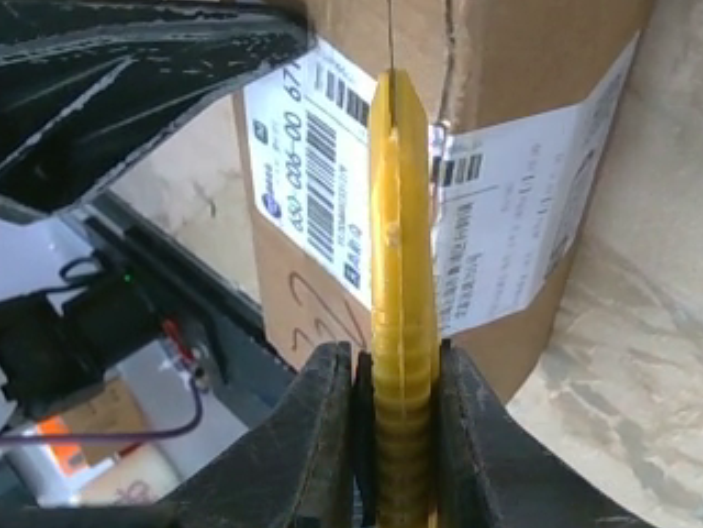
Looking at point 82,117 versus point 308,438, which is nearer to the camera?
point 308,438

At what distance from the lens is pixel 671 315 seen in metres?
0.245

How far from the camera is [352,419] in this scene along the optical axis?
11.7 centimetres

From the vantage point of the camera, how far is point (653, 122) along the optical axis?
0.212 m

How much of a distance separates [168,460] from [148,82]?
0.938m

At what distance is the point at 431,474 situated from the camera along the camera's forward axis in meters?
0.123

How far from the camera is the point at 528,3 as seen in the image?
0.148 meters

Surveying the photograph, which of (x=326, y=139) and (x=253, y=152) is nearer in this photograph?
(x=326, y=139)

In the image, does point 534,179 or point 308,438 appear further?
point 534,179

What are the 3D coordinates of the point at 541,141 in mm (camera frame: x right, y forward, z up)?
(40, 179, 26)

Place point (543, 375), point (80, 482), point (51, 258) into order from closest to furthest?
1. point (543, 375)
2. point (51, 258)
3. point (80, 482)

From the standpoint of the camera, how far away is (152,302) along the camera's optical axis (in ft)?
2.211

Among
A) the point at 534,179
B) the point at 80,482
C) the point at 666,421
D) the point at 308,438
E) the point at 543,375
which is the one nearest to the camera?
the point at 308,438

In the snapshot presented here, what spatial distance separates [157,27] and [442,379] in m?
0.096

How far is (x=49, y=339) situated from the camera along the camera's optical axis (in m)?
0.627

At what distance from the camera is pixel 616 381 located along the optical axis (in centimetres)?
28.4

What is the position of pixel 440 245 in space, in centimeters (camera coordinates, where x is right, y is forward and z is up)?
(2.0, 19.1, 0.4)

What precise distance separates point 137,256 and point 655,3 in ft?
1.760

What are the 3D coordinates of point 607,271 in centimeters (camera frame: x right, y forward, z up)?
(7.7, 25.7, -0.2)

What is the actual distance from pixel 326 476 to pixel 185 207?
47.0 centimetres

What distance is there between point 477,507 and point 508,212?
123 millimetres

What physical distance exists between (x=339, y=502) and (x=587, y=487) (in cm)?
2.7

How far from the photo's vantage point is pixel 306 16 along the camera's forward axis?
7.17 inches
